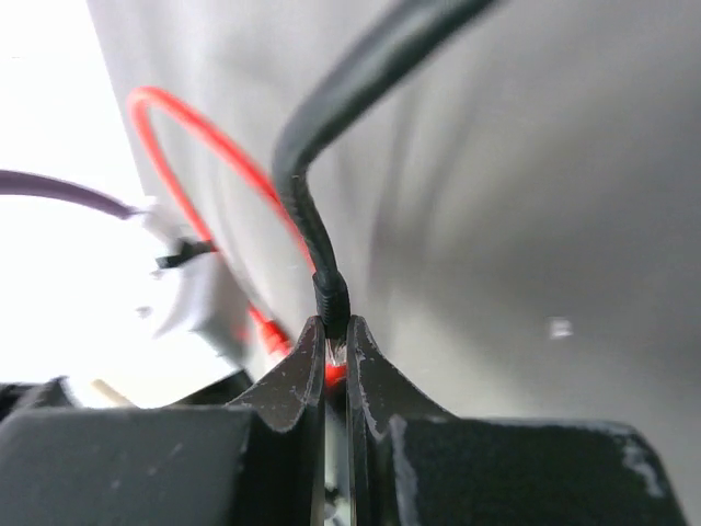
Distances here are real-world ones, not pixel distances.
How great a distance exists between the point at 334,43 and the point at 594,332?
0.113m

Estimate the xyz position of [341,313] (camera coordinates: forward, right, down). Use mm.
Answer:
(135, -3, 15)

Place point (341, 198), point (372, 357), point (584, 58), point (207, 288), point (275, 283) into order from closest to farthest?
point (584, 58) → point (372, 357) → point (207, 288) → point (341, 198) → point (275, 283)

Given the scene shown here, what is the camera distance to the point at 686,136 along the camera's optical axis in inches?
2.77

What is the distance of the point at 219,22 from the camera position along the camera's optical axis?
20.0 centimetres

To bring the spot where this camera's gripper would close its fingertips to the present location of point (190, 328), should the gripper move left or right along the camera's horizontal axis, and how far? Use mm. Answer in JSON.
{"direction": "left", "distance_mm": 43}

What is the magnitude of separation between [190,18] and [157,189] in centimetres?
31.0

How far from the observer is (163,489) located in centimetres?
3.0

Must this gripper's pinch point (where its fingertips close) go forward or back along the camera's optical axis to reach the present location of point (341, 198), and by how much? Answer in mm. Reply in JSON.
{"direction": "forward", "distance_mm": 19}

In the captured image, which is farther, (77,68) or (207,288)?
(77,68)

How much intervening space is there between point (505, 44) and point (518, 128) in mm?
18

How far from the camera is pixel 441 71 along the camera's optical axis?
0.106 meters

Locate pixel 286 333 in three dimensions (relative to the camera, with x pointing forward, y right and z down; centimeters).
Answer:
(29.2, -4.3, 4.5)

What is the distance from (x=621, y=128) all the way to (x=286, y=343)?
9.55 inches

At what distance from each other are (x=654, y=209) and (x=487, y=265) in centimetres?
4.5

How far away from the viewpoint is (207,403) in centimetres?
17.2

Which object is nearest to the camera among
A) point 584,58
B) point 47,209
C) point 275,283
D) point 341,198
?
point 584,58

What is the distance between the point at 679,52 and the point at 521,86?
28 millimetres

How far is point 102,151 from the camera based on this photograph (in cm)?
62.7

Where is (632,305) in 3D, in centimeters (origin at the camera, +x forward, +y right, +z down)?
(8.8, 5.8, 0.8)

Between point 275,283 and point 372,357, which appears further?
point 275,283

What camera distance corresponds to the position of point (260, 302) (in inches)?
12.53

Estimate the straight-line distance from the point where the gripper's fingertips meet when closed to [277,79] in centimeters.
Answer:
10.3

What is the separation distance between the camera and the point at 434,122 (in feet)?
0.375

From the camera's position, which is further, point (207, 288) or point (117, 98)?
point (117, 98)

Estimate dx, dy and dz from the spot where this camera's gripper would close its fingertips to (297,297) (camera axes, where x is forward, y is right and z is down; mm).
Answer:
(100, -27, -2)

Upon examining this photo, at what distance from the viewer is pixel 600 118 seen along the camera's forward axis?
0.080 metres
